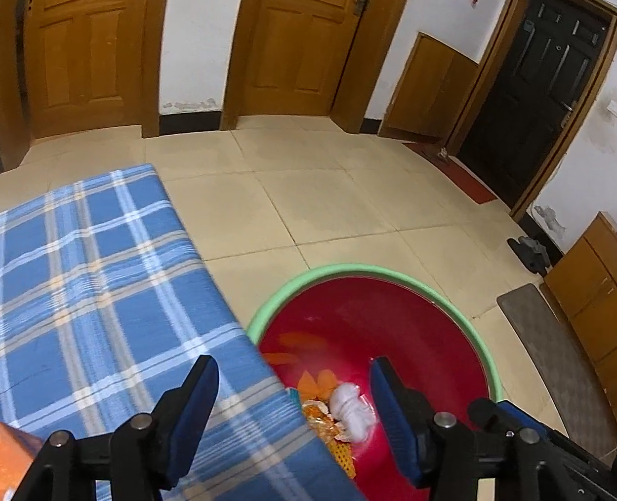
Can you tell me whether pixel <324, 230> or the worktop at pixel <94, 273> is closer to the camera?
the worktop at pixel <94, 273>
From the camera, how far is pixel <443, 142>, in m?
2.38 metres
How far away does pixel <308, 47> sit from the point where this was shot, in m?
1.67 metres
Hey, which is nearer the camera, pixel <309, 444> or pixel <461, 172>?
pixel <309, 444>
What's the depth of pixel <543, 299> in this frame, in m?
1.31 metres
